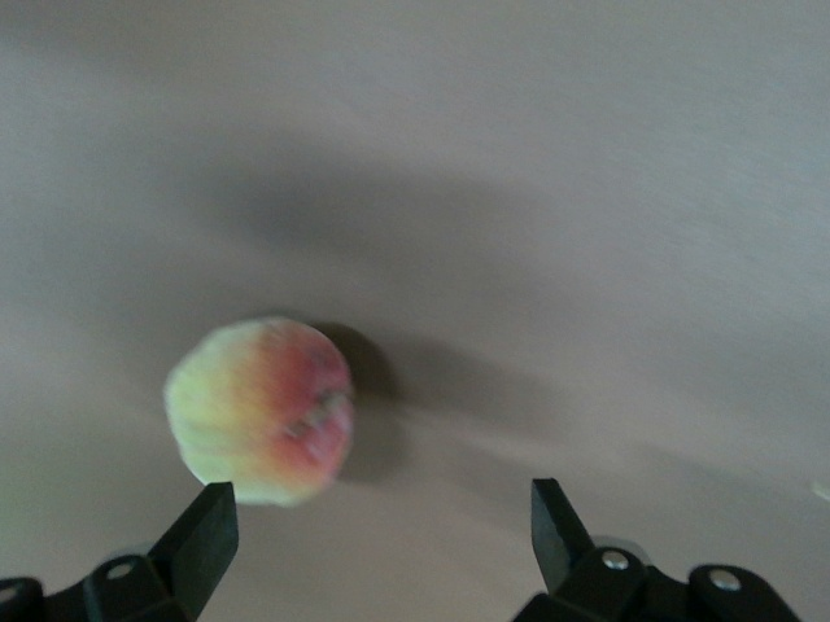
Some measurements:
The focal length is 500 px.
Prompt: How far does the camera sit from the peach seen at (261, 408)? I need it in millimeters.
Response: 191 mm

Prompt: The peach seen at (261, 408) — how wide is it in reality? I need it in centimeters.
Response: 7.6 cm

